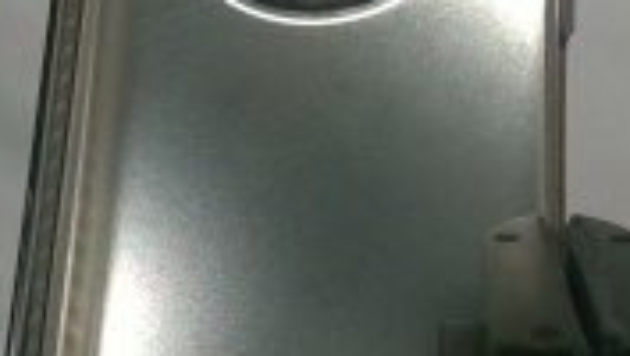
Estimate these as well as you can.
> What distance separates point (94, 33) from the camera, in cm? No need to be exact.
13 cm
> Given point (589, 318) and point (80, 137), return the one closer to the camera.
point (589, 318)
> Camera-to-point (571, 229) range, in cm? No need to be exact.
9 cm
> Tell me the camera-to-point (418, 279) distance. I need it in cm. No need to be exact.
10 cm
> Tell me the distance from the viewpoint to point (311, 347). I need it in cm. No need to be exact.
10 cm
